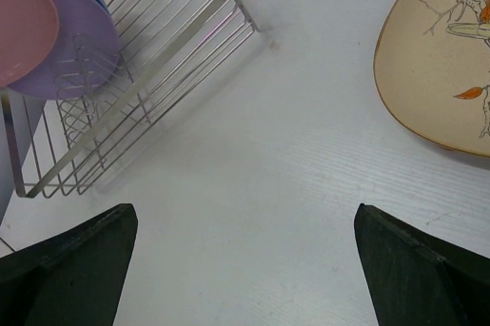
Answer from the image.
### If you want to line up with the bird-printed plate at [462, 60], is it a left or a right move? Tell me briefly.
With respect to the fingers, the bird-printed plate at [462, 60] is located on the right.

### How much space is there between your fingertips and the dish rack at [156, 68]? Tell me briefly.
From the fingertips, the distance to the dish rack at [156, 68] comes to 31.1 cm.

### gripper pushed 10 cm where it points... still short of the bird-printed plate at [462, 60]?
yes

